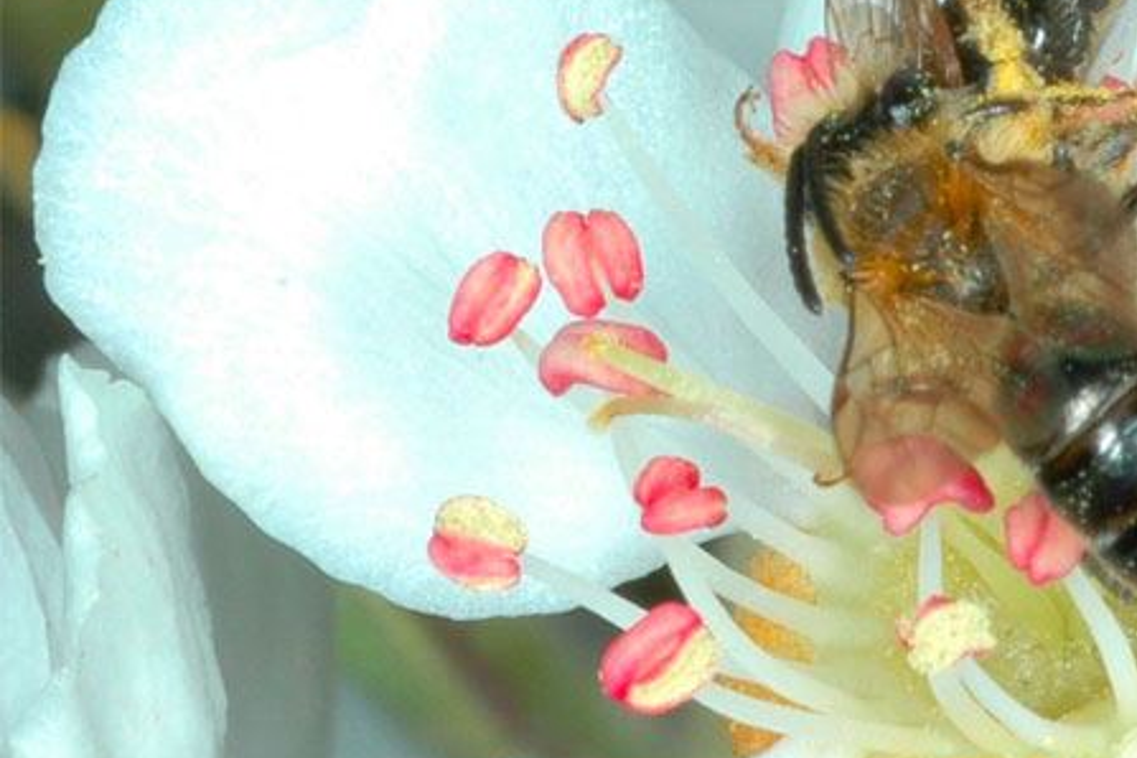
**Say the depth of the white background flower petal @ x=365, y=220.**
10.1 cm.

